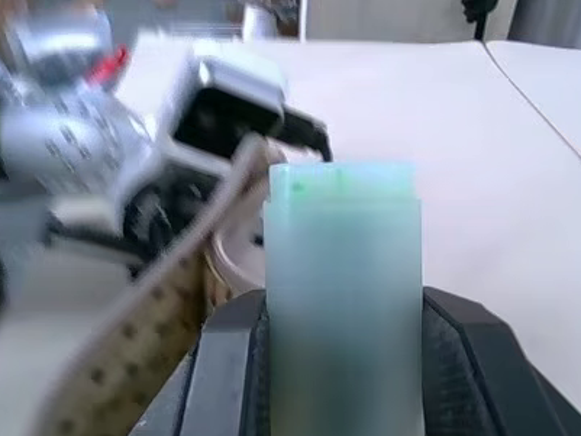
So how far away from us is the spot at (249, 109) in this picture?

Close to 254 mm.

Kindly provide the distance between the teal marker at (342, 367) and the spot at (532, 435).

It comes to 34 mm.

If I'm looking through this camera, how far away is the spot at (190, 396)?

It's about 66 mm away.

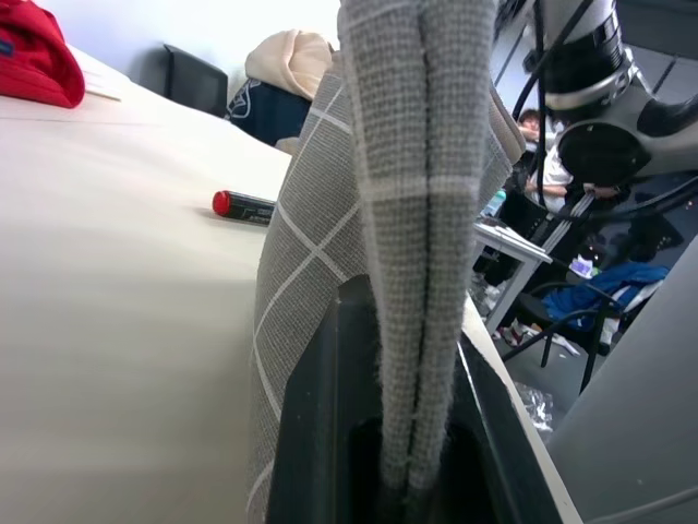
So how far away from us is the spot at (353, 266) in this picture?

Close to 99 mm.

Kindly provide the distance between the spot at (592, 33) and the spot at (165, 324).

It comes to 329 mm.

If I'm looking through this camera, how far away is the spot at (147, 405)?

It's about 144 mm away.

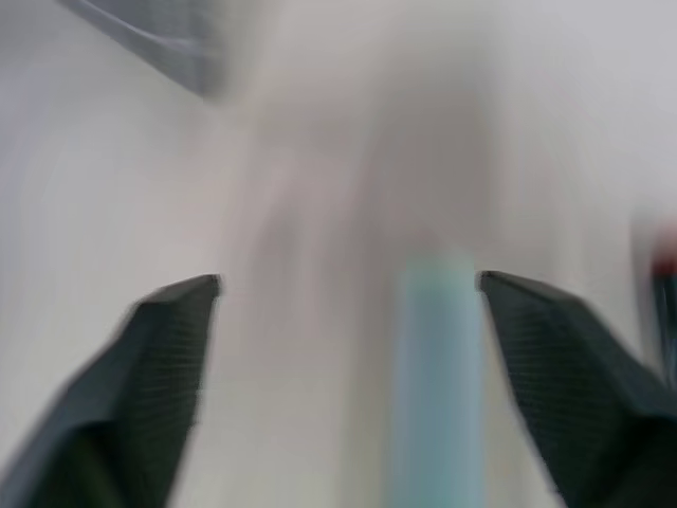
So how far away from us is the spot at (140, 368) in this picture?

Close to 62 mm.

Kindly provide the distance between the spot at (176, 306) and the spot at (123, 339).

It comes to 11 mm.

If I'm looking through this camera, how far away is the spot at (170, 482)?

It's about 69 mm away.

